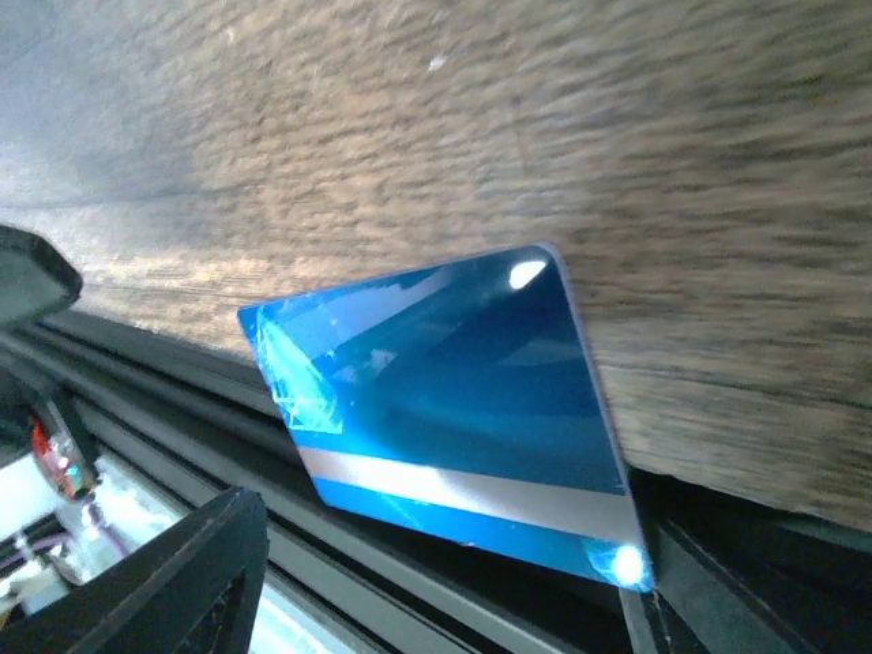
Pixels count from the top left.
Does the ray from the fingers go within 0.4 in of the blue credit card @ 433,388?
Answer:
No.
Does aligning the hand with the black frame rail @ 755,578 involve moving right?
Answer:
Yes.
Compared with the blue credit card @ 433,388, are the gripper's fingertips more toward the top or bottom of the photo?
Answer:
Bottom.
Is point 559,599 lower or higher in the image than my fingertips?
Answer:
Lower.
